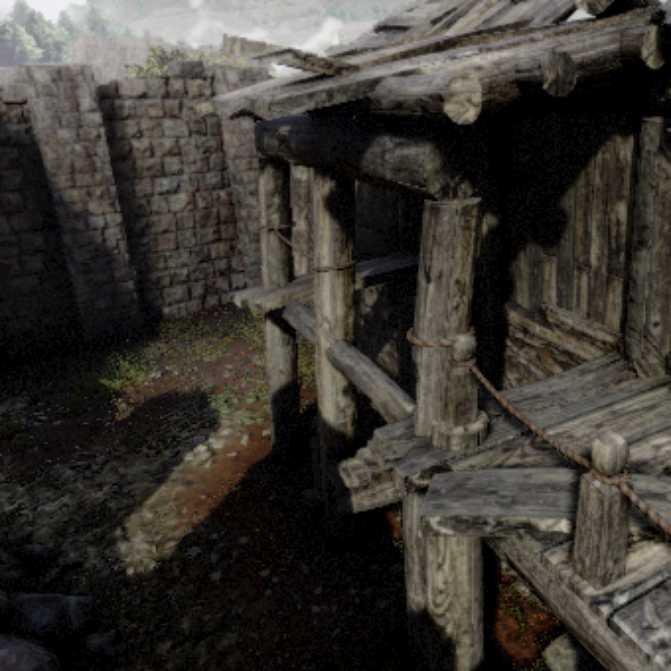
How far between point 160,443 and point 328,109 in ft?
23.7

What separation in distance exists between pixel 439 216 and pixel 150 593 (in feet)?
18.4

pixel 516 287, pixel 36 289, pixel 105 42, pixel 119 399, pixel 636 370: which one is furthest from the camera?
pixel 105 42

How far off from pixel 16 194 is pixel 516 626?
532 inches

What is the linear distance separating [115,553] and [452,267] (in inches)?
242

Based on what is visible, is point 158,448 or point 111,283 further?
point 111,283

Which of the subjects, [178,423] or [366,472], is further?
[178,423]

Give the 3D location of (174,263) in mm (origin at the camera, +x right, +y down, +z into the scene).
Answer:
(-4044, -1974, 17189)

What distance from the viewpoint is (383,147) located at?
4.88 m

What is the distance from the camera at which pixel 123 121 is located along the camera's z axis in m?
15.5

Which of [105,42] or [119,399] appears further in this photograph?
[105,42]

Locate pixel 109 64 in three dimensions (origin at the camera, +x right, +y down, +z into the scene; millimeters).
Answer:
(-20728, -25537, 60115)

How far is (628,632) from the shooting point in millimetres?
3095

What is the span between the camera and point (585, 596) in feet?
11.0

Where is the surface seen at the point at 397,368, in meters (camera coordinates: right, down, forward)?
(1.11, 0.51, 10.95)

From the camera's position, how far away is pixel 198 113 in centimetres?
706

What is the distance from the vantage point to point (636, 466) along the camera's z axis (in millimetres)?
4197

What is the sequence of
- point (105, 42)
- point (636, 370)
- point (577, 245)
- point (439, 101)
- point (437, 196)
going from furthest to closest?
1. point (105, 42)
2. point (577, 245)
3. point (636, 370)
4. point (437, 196)
5. point (439, 101)

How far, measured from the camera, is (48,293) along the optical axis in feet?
51.9

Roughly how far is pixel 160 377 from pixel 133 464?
342 cm

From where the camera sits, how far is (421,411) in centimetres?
487

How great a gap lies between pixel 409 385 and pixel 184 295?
29.3 ft

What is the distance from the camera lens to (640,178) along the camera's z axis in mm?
5033
